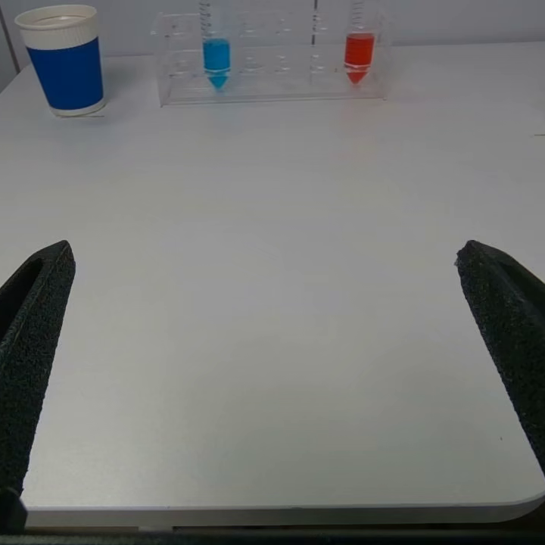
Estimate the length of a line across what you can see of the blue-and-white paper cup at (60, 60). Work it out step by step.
Real span: about 6.6 cm
Endpoints: (33, 63), (100, 57)
Span in pixels = sqrt((100 - 33)^2 + (63 - 57)^2) = 67 px
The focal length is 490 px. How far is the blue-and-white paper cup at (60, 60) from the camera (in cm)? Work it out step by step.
Depth = focal length * real span / span in pixels = 490 * 6.6 / 67 = 48.3 cm
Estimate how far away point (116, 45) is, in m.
0.666
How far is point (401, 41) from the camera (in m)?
0.657
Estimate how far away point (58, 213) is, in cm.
38.2
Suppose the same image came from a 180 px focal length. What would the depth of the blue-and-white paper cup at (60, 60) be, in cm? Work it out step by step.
Depth = focal length * real span / span in pixels = 180 * 6.6 / 67 = 17.7 cm
